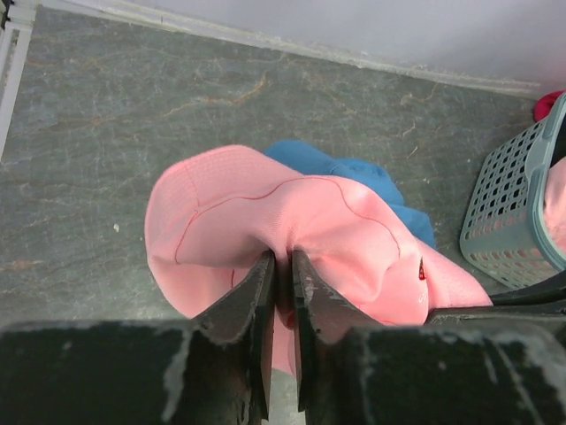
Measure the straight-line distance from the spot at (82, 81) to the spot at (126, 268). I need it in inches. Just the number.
11.0
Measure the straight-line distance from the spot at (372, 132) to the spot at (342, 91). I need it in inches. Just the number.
3.5
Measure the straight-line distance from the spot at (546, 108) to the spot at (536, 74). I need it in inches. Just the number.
2.8
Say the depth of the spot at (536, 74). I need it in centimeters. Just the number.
67.5
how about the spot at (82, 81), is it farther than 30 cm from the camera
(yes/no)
Yes
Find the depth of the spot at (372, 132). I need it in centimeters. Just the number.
59.6
